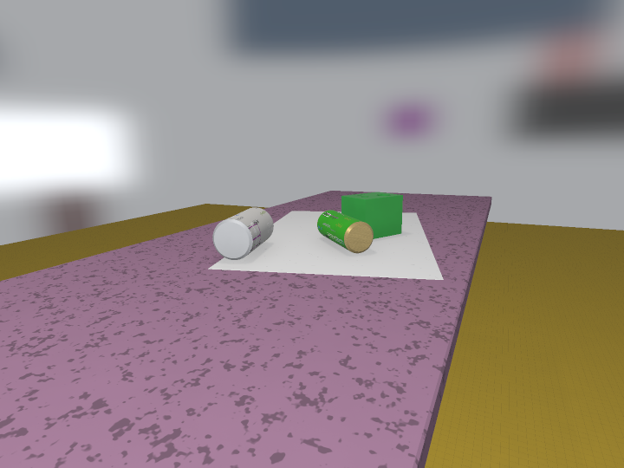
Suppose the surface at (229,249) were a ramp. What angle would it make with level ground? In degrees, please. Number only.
90
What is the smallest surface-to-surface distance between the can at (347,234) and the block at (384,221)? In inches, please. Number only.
0.3
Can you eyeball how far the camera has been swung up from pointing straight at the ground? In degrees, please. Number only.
77
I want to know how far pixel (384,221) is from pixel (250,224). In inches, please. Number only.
10.5
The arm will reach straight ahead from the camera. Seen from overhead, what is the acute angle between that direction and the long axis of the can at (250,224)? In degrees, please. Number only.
11
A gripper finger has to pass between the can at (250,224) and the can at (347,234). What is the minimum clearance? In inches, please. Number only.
3.4
